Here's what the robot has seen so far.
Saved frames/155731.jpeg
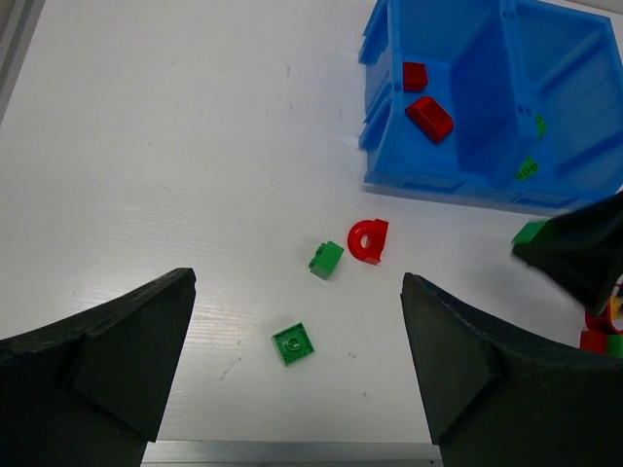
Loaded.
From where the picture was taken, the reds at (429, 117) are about 0.489 metres away.
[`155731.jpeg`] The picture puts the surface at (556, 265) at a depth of 0.301 metres.
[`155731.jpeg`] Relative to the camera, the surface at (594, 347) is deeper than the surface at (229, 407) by 0.085 metres.
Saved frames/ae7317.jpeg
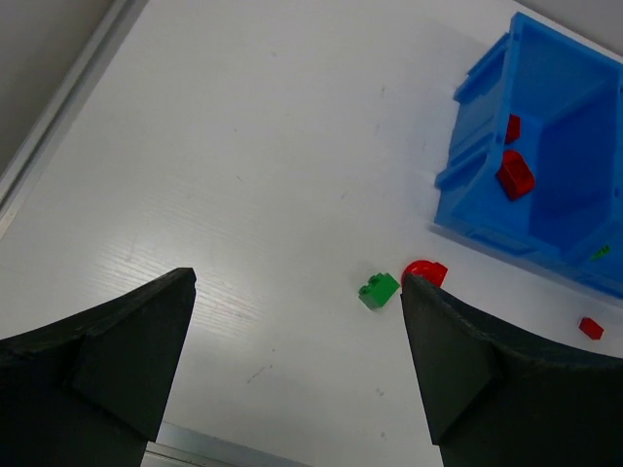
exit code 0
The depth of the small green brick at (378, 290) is 0.383 metres.
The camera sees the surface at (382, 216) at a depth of 0.437 metres.
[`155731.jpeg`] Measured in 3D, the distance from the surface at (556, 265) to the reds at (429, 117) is 0.261 metres.
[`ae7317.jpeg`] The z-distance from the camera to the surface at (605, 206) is 0.384 metres.
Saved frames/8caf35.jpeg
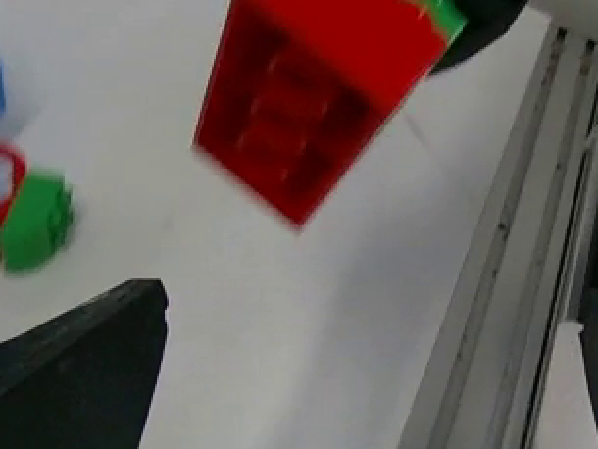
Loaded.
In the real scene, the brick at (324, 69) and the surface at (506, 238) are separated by 0.405 metres, point to point.
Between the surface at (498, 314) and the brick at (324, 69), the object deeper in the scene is the surface at (498, 314).
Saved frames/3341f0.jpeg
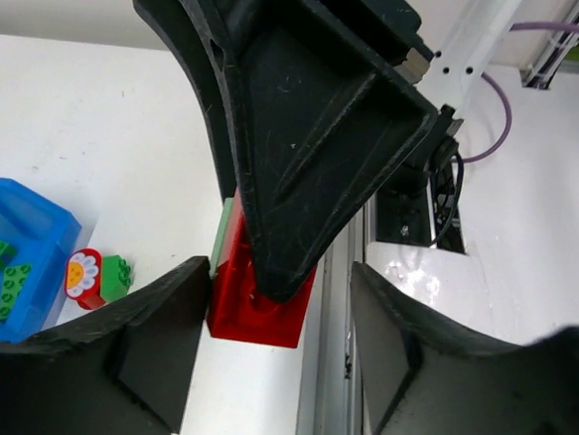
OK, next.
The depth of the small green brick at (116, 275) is 0.429 metres.
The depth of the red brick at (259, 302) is 0.134 metres.
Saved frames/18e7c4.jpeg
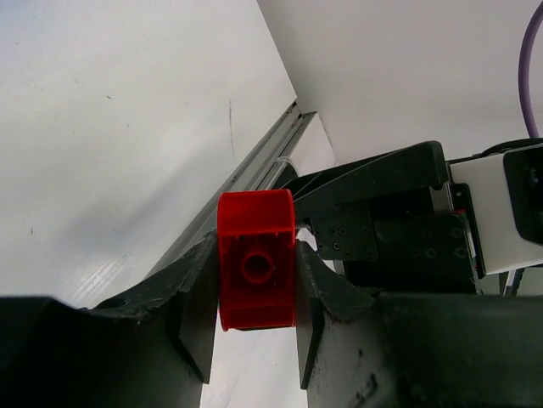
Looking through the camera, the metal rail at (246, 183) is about 0.540 metres away.
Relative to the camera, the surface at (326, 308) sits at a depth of 0.073 metres.
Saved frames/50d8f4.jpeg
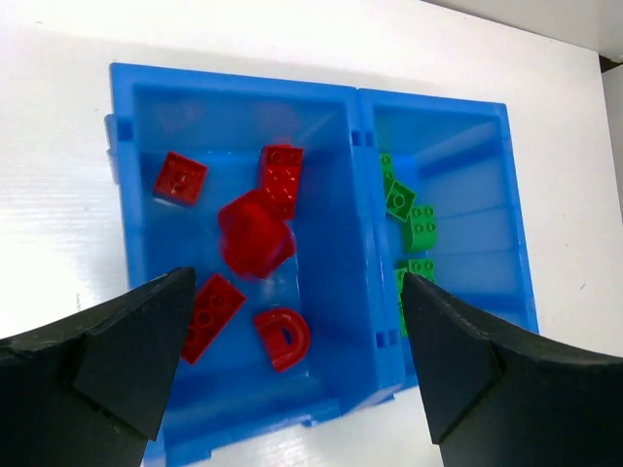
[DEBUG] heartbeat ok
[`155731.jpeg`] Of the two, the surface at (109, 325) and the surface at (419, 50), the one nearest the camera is the surface at (109, 325).
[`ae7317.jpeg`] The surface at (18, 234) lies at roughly 0.346 metres from the camera.
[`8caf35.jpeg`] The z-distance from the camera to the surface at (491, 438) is 0.404 metres.
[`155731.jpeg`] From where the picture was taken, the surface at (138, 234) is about 0.390 metres away.
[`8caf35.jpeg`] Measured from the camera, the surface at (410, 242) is 0.483 metres away.
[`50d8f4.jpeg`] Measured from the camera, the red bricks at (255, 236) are 0.272 metres away.
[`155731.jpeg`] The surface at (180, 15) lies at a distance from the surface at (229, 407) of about 0.470 metres.
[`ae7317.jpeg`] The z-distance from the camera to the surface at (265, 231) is 0.401 metres.
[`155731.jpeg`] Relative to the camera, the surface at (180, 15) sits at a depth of 0.482 metres.
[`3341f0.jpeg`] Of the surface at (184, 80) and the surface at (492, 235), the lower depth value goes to the surface at (492, 235).
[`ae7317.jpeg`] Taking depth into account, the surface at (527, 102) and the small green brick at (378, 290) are 0.348 metres apart.
